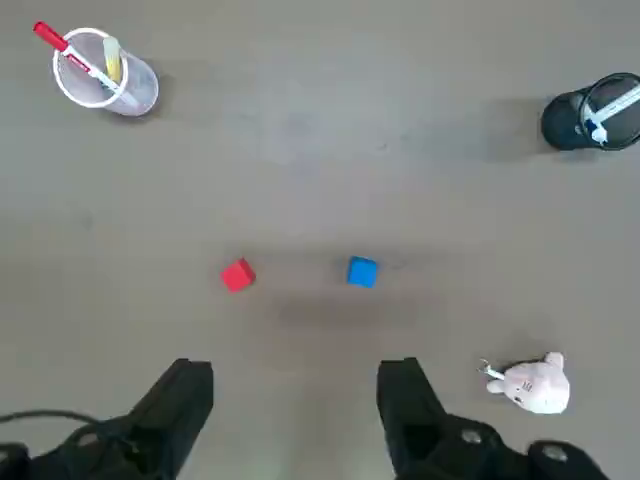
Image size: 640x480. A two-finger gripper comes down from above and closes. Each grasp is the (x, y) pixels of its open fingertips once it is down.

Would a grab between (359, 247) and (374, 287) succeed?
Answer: Yes

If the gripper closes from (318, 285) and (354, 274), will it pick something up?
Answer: No

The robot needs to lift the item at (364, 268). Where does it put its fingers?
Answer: [[342, 265], [380, 273]]

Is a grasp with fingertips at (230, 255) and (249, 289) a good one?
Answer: Yes

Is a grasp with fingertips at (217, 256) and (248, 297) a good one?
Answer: Yes

